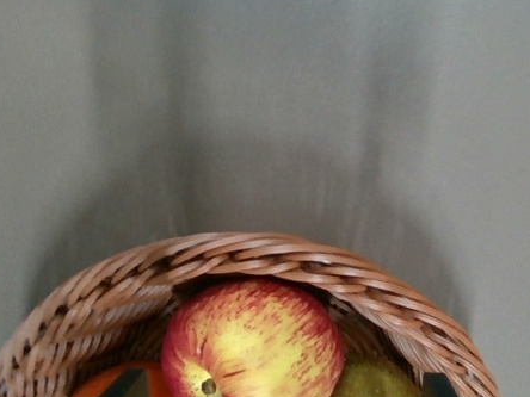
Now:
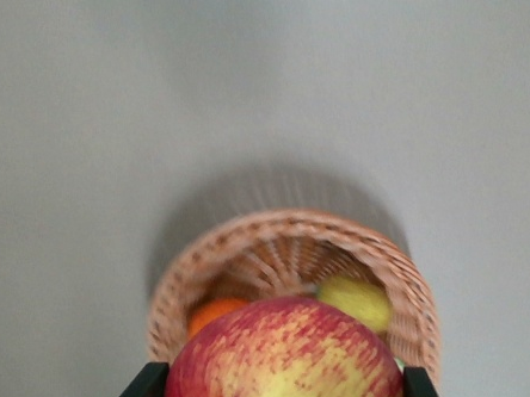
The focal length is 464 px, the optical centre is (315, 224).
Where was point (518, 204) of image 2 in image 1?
out of view
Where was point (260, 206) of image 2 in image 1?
[250, 218]
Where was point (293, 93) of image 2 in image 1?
[356, 41]
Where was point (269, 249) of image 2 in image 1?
hidden
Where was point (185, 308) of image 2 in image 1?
[70, 365]
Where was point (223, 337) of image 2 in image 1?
moved
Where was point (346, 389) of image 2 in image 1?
moved
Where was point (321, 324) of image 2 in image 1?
moved
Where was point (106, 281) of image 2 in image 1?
out of view
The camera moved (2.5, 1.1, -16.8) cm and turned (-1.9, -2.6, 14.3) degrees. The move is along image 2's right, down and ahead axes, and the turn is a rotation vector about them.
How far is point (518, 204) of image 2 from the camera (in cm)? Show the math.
Same point in image 1: out of view, so can't triangulate
Depth by eye ≈ 42.0 cm
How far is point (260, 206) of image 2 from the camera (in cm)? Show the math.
Same point in image 1: (250, 218)
Lens distortion: small
Corrected for the turn = (250, 218) rotated by (1.9, 2.6, -14.3) degrees = (270, 216)
Disparity in x = 270 - 260 = 10 px
Pixels from centre = 270 - 315 = -45 px
Depth = (focal length * move right - pixels from centre * move ahead) / disparity = (464 * 2.5 - (-45) * (-16.8)) / 10 = (1160 - 756) / 10 = 404 / 10 = 40.4 cm
